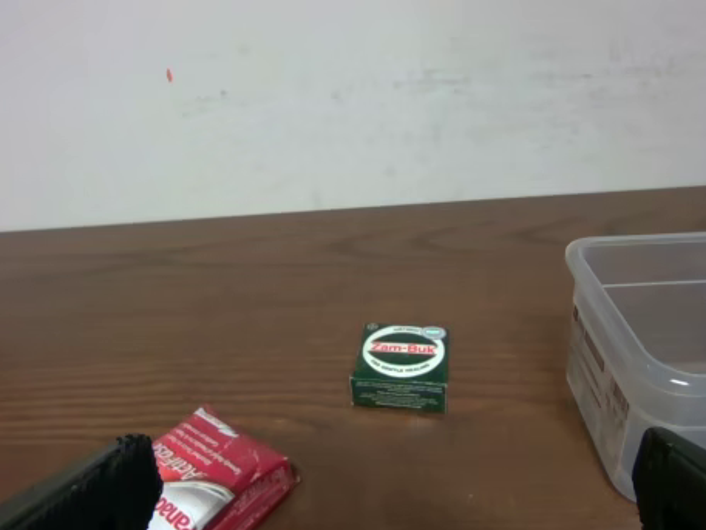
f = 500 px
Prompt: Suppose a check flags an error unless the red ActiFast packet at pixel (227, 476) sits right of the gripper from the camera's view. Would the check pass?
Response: No

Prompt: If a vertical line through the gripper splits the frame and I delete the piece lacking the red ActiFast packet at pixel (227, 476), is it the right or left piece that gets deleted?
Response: Right

